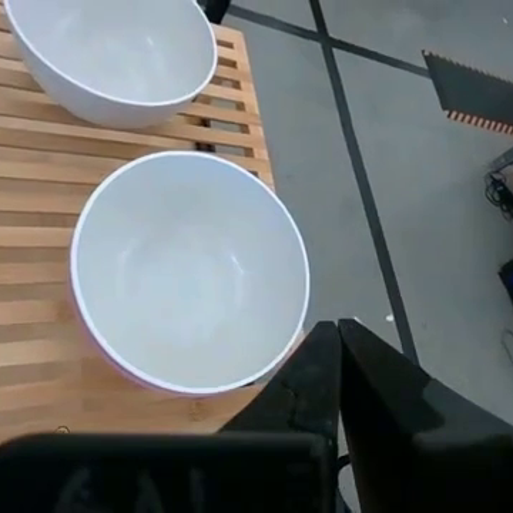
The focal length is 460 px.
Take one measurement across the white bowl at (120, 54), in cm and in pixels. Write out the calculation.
True span ≈ 13.5 cm
Edge pixels: (26, 64), (215, 64)
Span in the image = 215 - 26 = 189 px
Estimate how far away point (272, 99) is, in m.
1.95
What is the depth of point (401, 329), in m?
1.85
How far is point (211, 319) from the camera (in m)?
0.32
